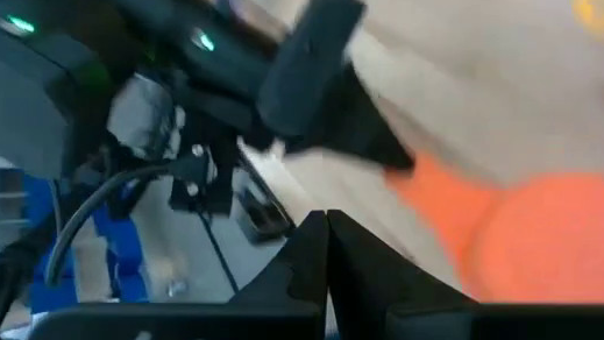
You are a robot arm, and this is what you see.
Could you tell me how far apart the spot at pixel (x=5, y=58) and the spot at pixel (x=329, y=41) really are? Answer in inches. A rough figure will do. -> 5 inches
Could you tell me how far apart the spot at pixel (x=450, y=73) and the spot at pixel (x=371, y=103) really are? Answer in inches. A rough figure will do. -> 4 inches
Could you tell me how far apart the spot at pixel (x=512, y=144) and the spot at pixel (x=514, y=211) really are? Answer in inches. A rough figure will do. -> 2 inches
Find out if the spot at pixel (x=329, y=41) is farther than 10 inches from the camera -> No
In this picture, how far from the camera is the spot at pixel (x=69, y=13)? Answer in inches. A rough figure will do. -> 6 inches
Which has the larger distance to the camera, the spot at pixel (x=5, y=58) or the spot at pixel (x=371, y=103)? -> The spot at pixel (x=371, y=103)
Where along the depth axis is the spot at pixel (x=450, y=73), counting from the camera? Answer in inches. A rough figure will do. -> 11 inches
